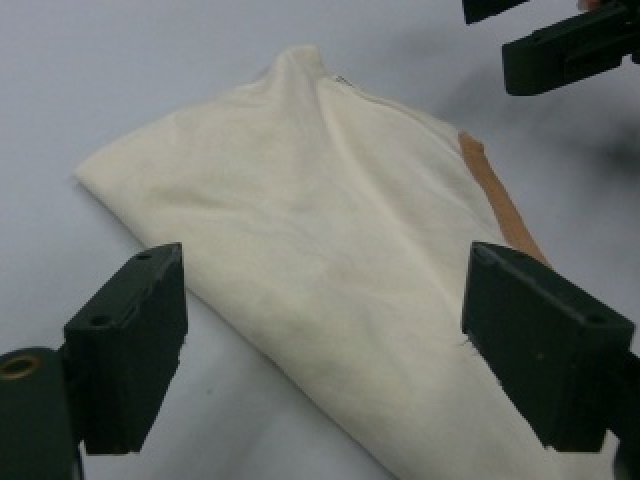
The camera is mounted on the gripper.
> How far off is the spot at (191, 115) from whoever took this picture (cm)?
Approximately 18.8cm.
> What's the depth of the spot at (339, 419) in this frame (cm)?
The depth is 14.2cm.
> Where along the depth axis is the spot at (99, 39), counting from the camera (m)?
Roughly 0.234m.
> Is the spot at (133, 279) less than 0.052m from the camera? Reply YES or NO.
NO
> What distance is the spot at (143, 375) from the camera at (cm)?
It's about 6.4cm away.
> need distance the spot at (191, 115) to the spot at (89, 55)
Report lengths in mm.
That's roughly 88mm.
